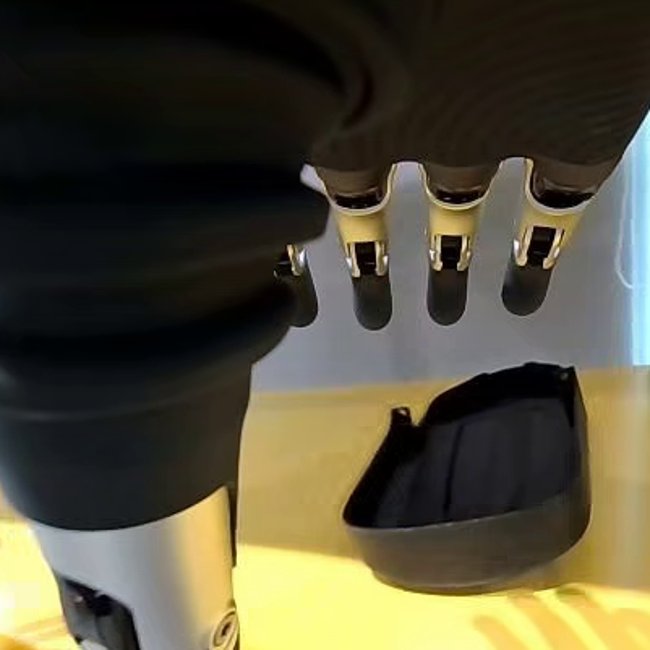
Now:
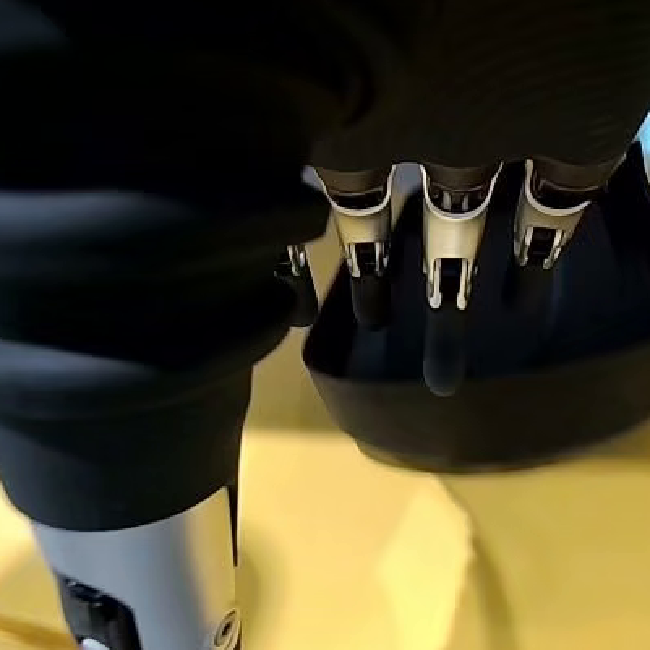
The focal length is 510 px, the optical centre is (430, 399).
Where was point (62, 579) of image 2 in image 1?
on the gripper
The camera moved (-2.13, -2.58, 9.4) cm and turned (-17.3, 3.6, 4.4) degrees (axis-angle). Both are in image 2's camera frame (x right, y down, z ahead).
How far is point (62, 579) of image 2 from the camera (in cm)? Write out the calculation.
In image 1: it moves with the camera, so can't triangulate
Depth ≈ 6.9 cm
